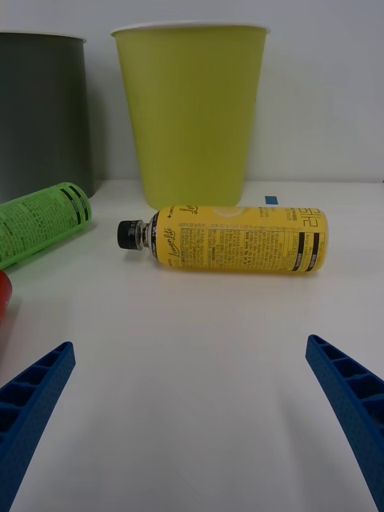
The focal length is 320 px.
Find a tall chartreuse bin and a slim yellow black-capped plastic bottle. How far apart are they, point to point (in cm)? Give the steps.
Tall chartreuse bin: pixel (193, 113), depth ≈ 38.4 cm
Slim yellow black-capped plastic bottle: pixel (236, 238), depth ≈ 29.5 cm
Offset across the image ≈ 16.4 cm
Depth offset = 38.4 − 29.5 = 8.9 cm
Total distance = √(offset across the image² + depth offset²) = √(16.4² + 8.9²) = 18.7 cm
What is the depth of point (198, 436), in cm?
18.3
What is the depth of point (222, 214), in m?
0.304
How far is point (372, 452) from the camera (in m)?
0.086
